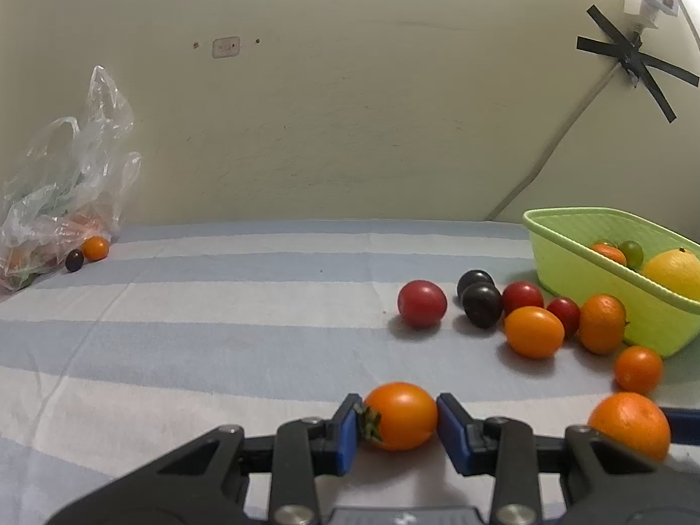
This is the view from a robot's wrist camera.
1. what is distance of the dark round fruit at 481,300 to the camera
Roughly is fine.
23 cm
2. Taking depth into account, what's the distance between the blue-striped cloth at 200,327 and the green basket at 663,320? Roughly is fine.
30 cm
3. In this image, is the dark round fruit at 481,300 narrower than 1 cm? (Y/N)
N
4. The blue-striped cloth at 200,327 or the green basket at 663,320, which one's closer?
the green basket
